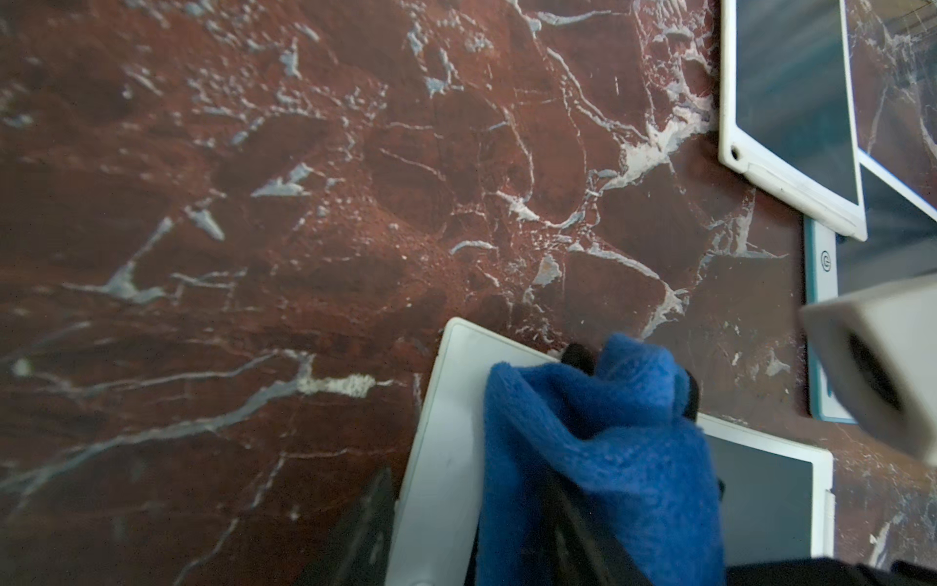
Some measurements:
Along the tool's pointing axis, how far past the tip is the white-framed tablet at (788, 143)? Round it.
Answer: 0.15 m.
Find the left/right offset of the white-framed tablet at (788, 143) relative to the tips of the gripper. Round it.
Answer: Right 0.19 m.
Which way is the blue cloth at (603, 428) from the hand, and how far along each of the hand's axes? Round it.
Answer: Right 0.04 m; up 0.02 m; forward 0.00 m.
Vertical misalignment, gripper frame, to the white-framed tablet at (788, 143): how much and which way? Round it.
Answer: Up 0.07 m.
